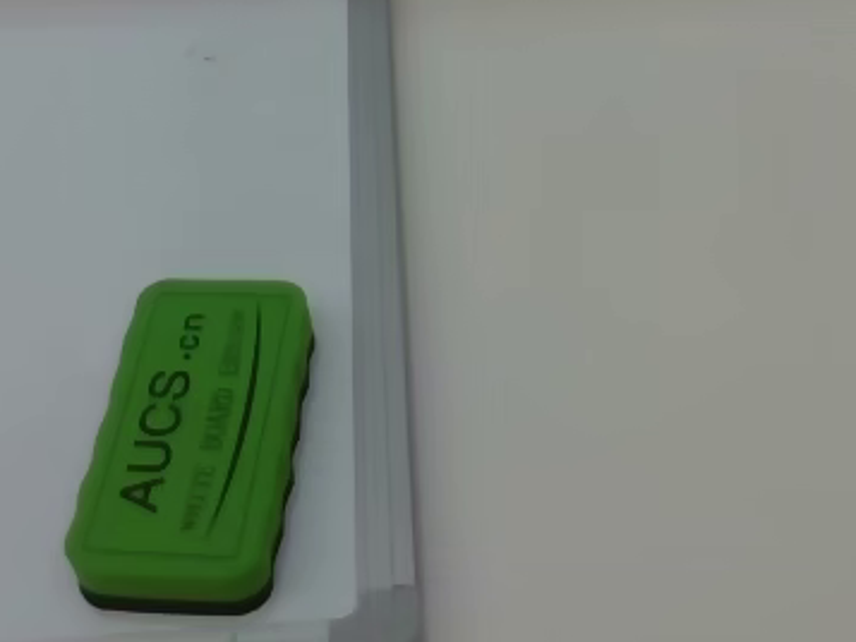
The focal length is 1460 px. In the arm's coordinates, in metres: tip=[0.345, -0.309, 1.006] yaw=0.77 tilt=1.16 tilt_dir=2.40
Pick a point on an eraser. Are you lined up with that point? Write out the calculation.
Eraser: pixel (197, 441)
Where the gripper would land, going straight down: below the picture
Offset right in the picture ≈ -0.069 m
Offset up in the picture ≈ 0.174 m
Picture right, in the arm's axes = (cos(yaw), sin(yaw)) = (cos(0.77), sin(0.77)) = (0.718, 0.696)
Picture up, in the arm's axes = (-sin(yaw), cos(yaw)) = (-0.696, 0.718)
Move = offset right * picture right + offset up * picture up = -0.069 * (0.718, 0.696) + 0.174 * (-0.696, 0.718) = (-0.171, 0.077) m
New position = tip + move = (0.345, -0.309) + (-0.171, 0.077) = (0.174, -0.232) m
Distance to move = sqrt((-0.171)^2 + 0.077^2) = 0.188 m
Lined up (within 0.02 m)? 0.188 >= 0.02, so no
